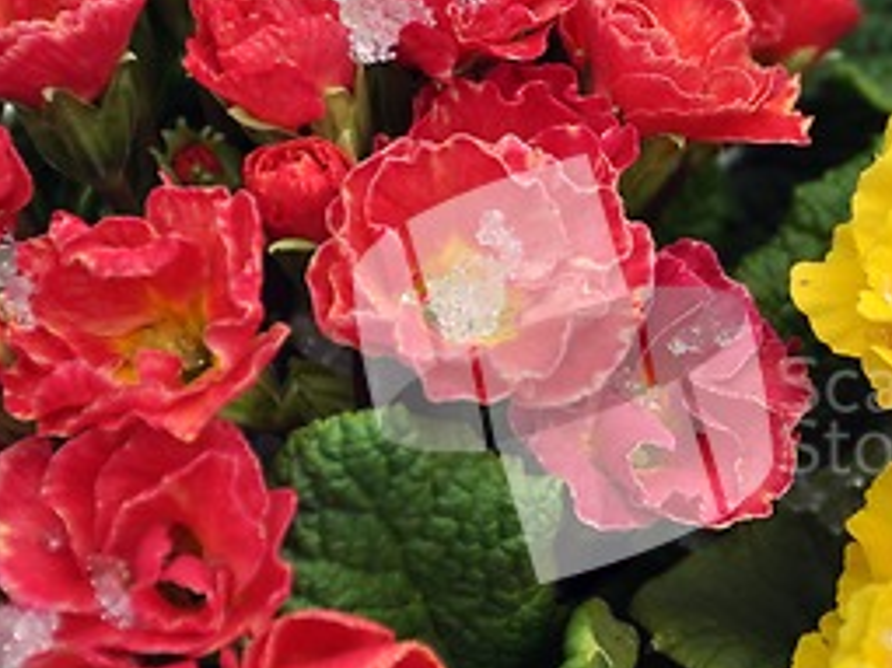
* **estimated depth of the red flower at (484, 271):** 36.0 cm.
* **the red flower at (484, 271) width:** 3.3 cm.
